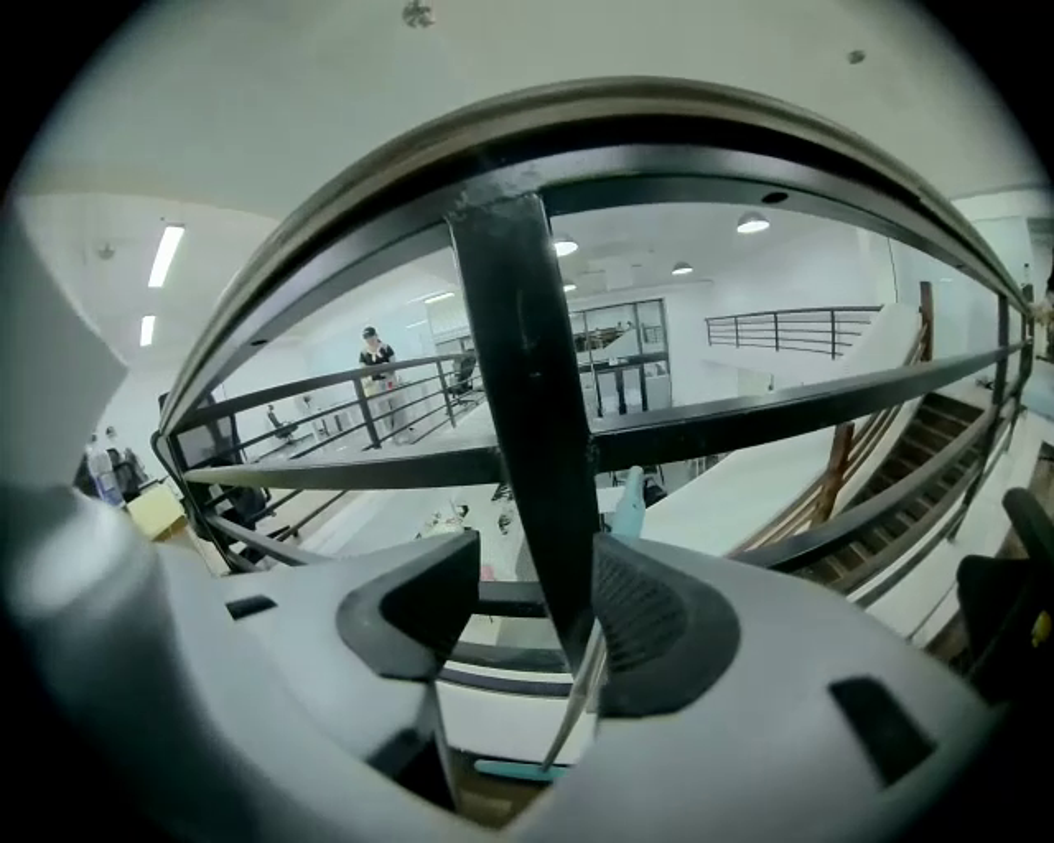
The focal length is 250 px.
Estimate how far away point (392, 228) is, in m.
0.12
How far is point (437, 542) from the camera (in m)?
0.09
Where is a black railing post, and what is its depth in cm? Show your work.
Position in the image: (527, 381)
Opposite edges: (500, 442), (587, 425)
Apparent span = √((587 - 500)² + (442 - 425)²) = 89 px
Real span ≈ 5.7 cm
Distance = focal length · real span / apparent span = 250 · 5.7 / 89 = 16.0 cm
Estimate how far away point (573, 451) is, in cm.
15.7
